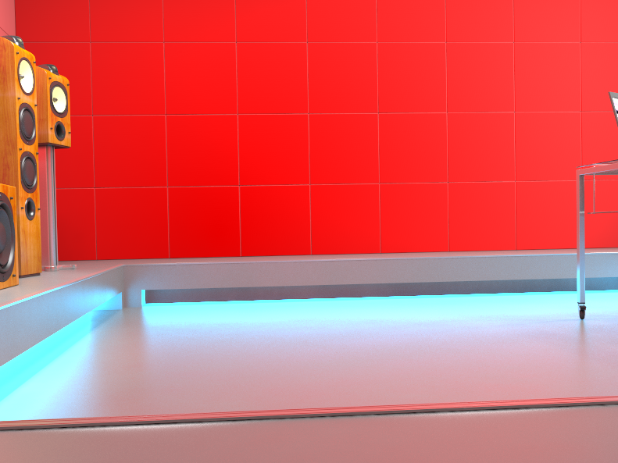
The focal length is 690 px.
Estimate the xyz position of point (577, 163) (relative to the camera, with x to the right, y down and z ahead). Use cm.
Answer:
(196, -49, 518)

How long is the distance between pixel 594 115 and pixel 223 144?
2.72 metres

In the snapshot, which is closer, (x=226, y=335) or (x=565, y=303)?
(x=226, y=335)

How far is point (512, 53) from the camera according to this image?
5.11 m

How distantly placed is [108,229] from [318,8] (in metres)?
2.14

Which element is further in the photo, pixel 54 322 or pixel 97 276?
pixel 97 276

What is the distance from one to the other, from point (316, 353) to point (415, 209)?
278 cm

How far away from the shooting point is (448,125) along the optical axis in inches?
199

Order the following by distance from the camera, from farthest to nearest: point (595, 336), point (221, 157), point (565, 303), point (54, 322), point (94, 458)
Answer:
point (221, 157), point (565, 303), point (595, 336), point (54, 322), point (94, 458)

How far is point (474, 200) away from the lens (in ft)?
16.7

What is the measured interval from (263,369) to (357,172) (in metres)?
2.99

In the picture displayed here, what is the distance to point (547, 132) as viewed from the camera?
514 centimetres

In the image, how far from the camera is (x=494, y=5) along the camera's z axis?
509 cm

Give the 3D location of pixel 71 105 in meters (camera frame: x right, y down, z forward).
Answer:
(-1.63, -0.87, 4.71)

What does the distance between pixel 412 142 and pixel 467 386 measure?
3.32 m

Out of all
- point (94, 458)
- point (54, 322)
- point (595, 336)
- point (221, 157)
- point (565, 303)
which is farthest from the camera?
point (221, 157)

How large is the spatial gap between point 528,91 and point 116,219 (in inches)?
122

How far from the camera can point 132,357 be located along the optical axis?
236cm

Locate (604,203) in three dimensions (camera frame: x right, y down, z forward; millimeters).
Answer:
(2161, -204, 5202)

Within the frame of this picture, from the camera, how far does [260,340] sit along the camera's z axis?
2694mm

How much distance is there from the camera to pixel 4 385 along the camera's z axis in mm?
1947

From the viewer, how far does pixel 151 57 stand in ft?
15.7
